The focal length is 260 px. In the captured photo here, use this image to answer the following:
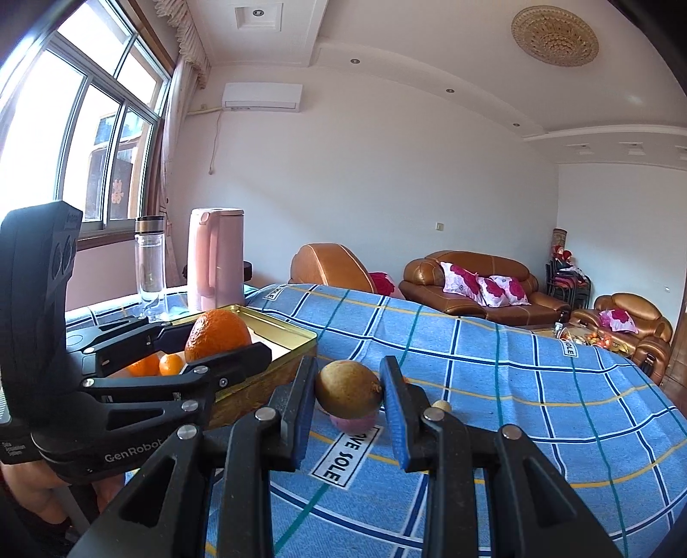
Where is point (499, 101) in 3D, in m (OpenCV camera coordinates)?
(1.863, -2.370, 2.139)

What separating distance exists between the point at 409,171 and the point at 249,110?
1.83 meters

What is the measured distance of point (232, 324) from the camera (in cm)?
14.3

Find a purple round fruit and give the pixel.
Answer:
(354, 423)

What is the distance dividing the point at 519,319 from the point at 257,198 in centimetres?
283.5

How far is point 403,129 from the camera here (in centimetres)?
245.5

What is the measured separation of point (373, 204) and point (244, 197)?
131.1cm

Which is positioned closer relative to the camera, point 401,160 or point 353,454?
point 353,454

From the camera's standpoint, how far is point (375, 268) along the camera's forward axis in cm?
278.8

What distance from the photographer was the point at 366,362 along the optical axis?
397mm

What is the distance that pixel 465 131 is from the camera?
102.64 inches

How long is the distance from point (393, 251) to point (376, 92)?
6.093 ft

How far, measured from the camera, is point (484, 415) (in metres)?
0.27

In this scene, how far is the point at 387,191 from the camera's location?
260.8cm

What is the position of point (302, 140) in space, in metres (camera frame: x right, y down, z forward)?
(-0.442, -1.538, 2.268)

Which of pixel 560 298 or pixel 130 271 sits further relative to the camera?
pixel 560 298

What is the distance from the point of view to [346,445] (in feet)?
0.74

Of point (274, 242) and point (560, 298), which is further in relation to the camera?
point (560, 298)
